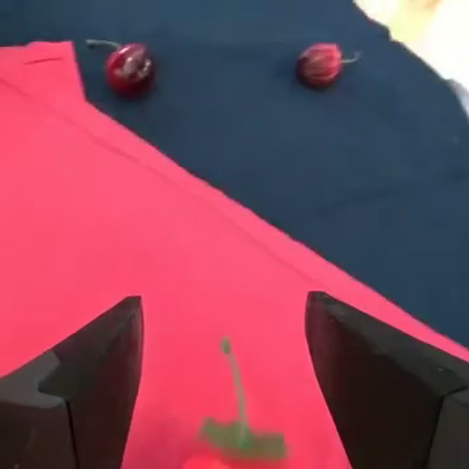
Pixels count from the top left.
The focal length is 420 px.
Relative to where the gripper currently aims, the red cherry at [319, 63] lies 2.5 inches to the right and 2.6 inches up.
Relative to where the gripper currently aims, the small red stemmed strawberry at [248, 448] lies 0.4 inches to the right and 2.3 inches down.
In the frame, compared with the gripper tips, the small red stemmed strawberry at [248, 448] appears lower.
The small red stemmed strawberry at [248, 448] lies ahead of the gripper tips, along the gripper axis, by 0.5 inches.
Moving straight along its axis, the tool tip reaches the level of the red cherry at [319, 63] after 5.9 inches.
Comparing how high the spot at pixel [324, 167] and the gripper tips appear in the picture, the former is higher.
